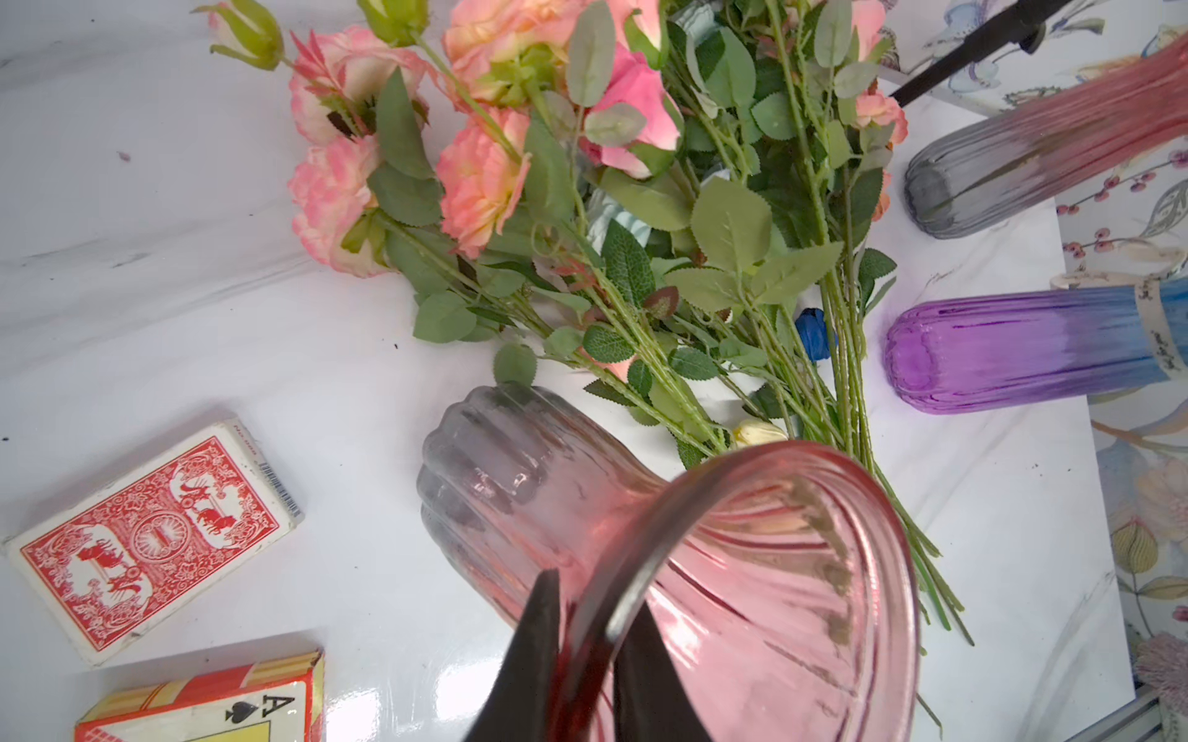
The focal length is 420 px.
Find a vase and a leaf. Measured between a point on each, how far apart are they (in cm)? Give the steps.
Vase: at (1004, 163), depth ≈ 39.1 cm
Leaf: at (591, 42), depth ≈ 18.4 cm
Gap across the image ≈ 39.2 cm
Depth gap = 39.1 - 18.4 = 20.7 cm
Total distance = √(gap across the image² + depth gap²) = √(39.2² + 20.7²) = 44.3 cm
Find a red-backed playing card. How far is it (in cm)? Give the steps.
Location: (117, 560)
Edge pixels: (117, 479), (196, 592)
Apparent size = √((196 - 117)² + (592 - 479)²) = 138 px
Real size ≈ 6.2 cm
Depth = focal length · real size / apparent size = 420 · 6.2 / 138 = 18.9 cm
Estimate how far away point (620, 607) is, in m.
0.069
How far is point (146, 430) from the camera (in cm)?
21.5
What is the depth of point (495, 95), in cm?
19.8
